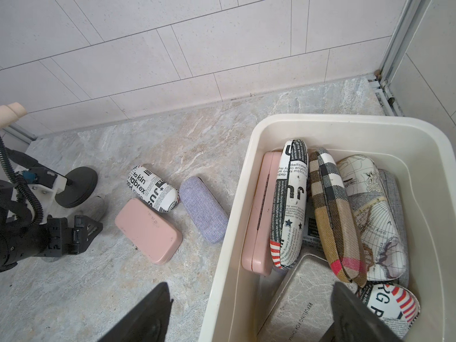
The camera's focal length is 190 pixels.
<question>In reach or out of reach: with a 200 millimetres straight-line reach from the fingertips, is the plaid case at (339, 233) within reach?</question>
<answer>yes</answer>
<question>If you had to move the pink case at (152, 234) by hand to line it up with the gripper, which sideways direction in the image would you move it?</question>
<answer>right</answer>
<question>to bring the plaid case at (339, 233) to the pink case at (152, 234), closer to camera or farther from camera?</question>
<answer>farther</answer>
